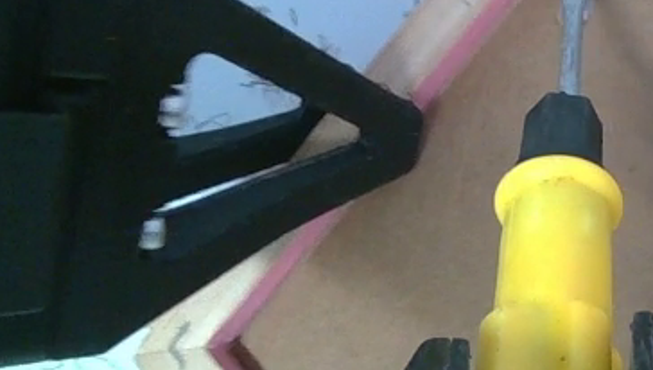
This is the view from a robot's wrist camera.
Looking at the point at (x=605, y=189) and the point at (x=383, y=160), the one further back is the point at (x=383, y=160).
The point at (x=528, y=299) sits 9.4 cm from the camera.
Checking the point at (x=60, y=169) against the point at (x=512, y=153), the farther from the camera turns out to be the point at (x=512, y=153).
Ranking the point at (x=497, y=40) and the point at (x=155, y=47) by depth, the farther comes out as the point at (x=497, y=40).
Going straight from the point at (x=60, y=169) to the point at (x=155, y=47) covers 2.3 cm.
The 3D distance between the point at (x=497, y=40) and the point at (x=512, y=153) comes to 2.9 cm.
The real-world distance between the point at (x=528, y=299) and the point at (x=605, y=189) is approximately 2.3 cm.
